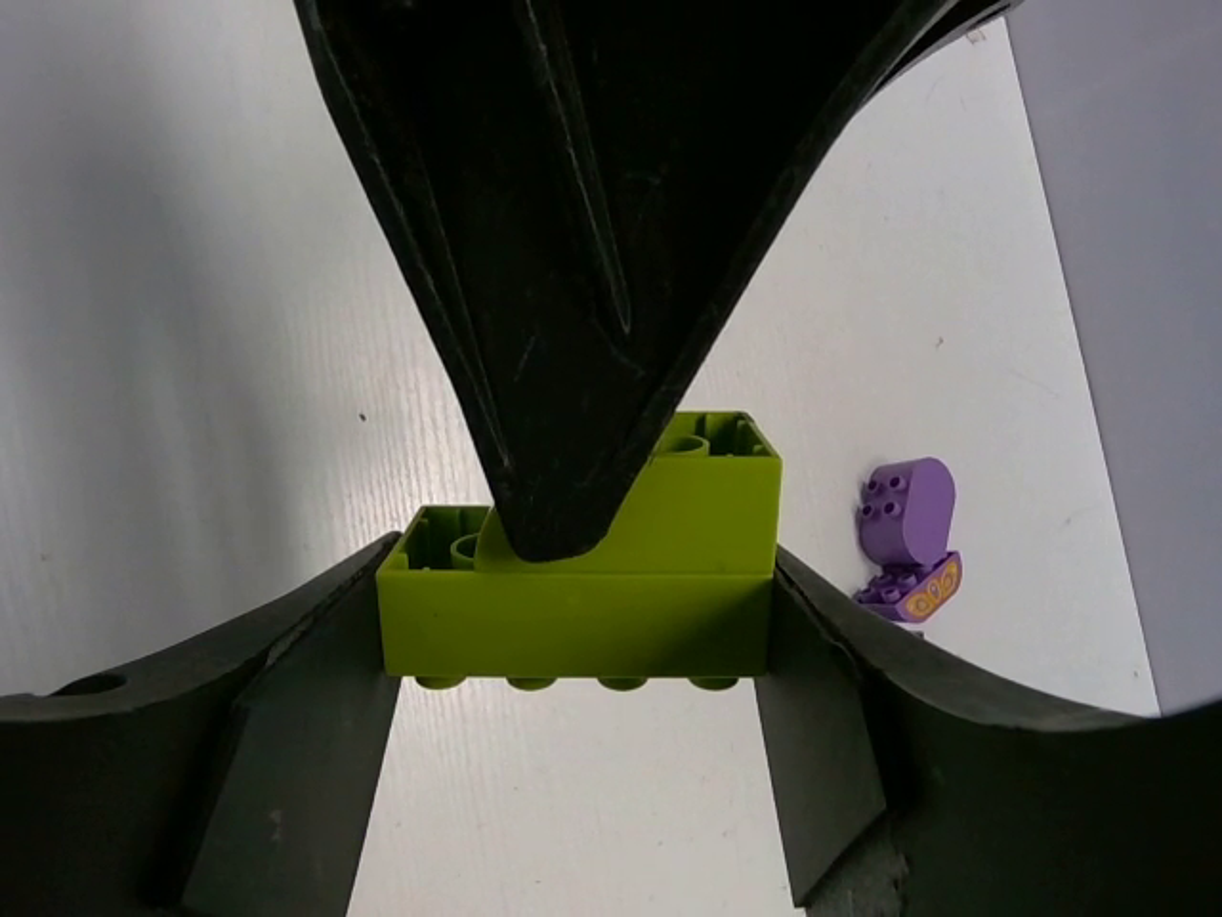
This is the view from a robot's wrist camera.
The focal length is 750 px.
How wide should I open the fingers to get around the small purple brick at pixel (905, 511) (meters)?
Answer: 0.05 m.
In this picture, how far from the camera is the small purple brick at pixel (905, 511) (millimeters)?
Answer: 414 mm.
